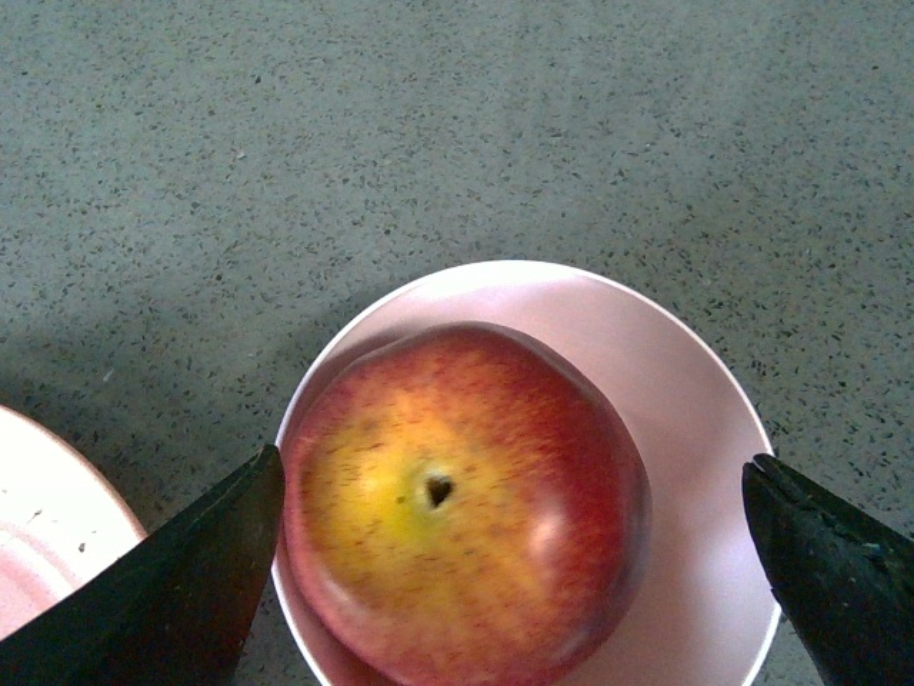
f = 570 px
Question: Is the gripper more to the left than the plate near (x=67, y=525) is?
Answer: no

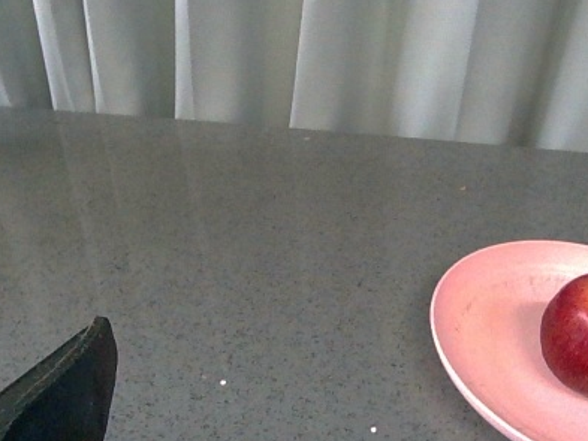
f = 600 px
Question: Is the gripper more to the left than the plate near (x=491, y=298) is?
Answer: yes

